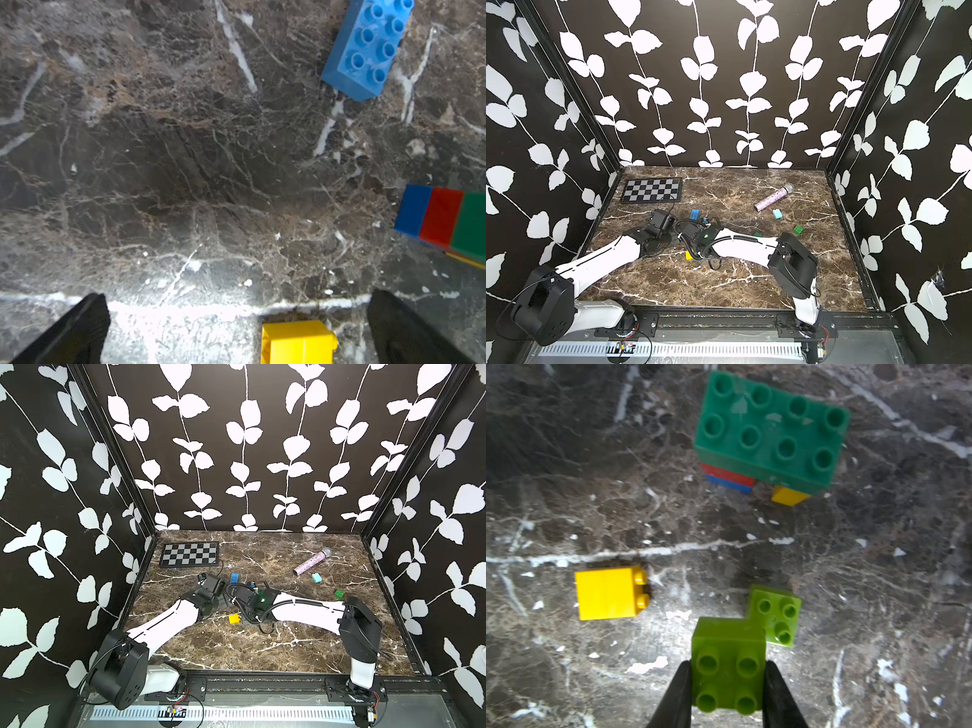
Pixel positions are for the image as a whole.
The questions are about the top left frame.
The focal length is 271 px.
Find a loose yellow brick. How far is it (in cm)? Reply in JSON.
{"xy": [297, 358], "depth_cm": 15.1}
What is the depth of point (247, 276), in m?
0.16
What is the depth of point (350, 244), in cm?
17.8
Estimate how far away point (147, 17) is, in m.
0.15
